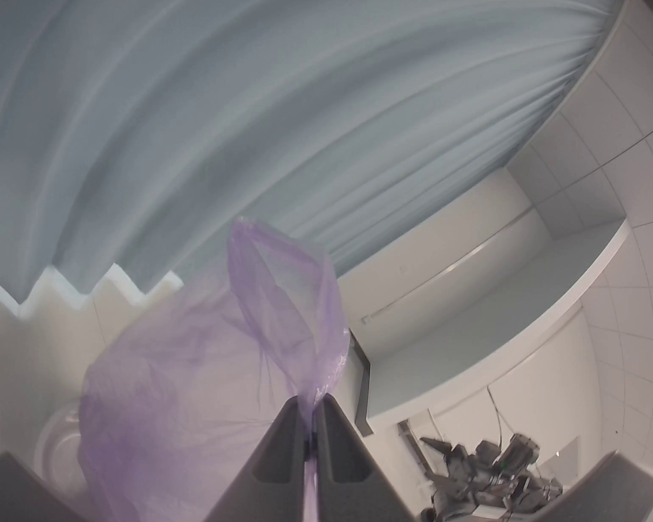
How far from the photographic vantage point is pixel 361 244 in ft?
5.084

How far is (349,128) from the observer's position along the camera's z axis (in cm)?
45.6

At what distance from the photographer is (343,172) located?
2.141 feet

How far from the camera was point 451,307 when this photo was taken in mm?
2189

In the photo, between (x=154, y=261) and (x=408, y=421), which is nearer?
(x=154, y=261)

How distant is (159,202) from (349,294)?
6.735 ft

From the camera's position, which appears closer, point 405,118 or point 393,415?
point 405,118

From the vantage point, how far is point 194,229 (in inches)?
18.32

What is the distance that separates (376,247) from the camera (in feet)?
6.522

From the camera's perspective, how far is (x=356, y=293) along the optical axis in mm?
2303

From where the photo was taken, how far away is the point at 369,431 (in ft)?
3.995

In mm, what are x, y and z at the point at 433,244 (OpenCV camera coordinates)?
(1115, -189, 2210)

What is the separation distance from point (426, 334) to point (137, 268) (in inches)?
96.35

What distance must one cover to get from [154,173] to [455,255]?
2508mm

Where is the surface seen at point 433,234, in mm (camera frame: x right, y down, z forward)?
(1122, -290, 2203)

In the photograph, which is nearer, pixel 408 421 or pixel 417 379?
pixel 417 379

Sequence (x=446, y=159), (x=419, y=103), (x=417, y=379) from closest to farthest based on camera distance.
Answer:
(x=419, y=103)
(x=446, y=159)
(x=417, y=379)

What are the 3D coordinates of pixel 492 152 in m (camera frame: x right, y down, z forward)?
(1.179, -0.784, 1.288)

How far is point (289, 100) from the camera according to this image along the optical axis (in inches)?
15.33

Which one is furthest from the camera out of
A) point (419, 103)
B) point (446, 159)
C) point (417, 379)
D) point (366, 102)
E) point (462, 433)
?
point (462, 433)

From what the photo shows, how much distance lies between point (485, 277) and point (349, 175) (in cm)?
222.6

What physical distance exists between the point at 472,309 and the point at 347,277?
1354 mm

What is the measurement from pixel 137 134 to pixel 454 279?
2.584 meters
